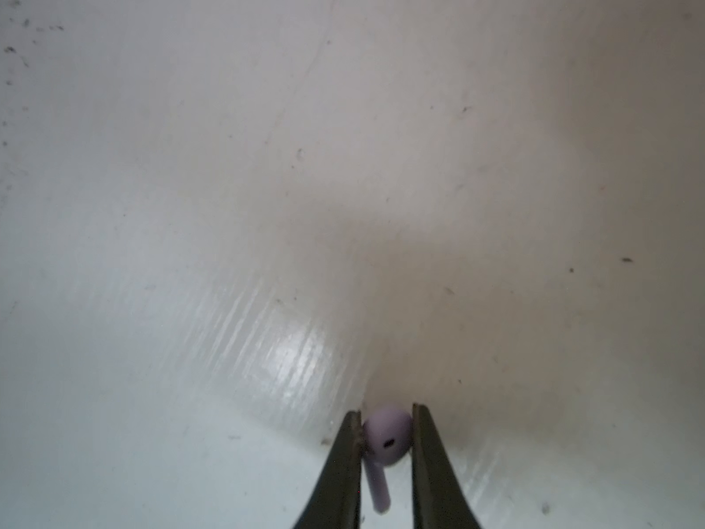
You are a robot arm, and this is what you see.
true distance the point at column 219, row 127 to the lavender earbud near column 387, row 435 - 103 mm
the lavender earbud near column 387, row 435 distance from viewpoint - 90 mm
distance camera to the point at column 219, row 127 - 98 mm
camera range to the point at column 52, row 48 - 103 mm
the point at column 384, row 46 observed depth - 88 mm
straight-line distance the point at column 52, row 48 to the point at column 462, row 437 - 179 mm
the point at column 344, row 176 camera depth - 95 mm
